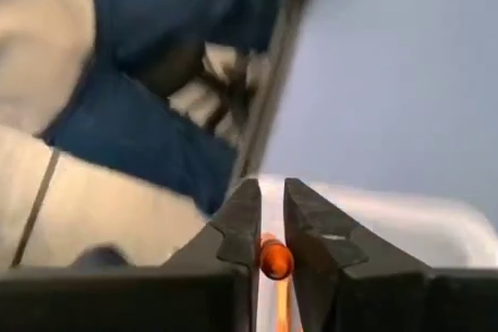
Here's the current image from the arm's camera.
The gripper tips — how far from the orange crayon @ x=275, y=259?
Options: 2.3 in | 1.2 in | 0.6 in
1.2 in
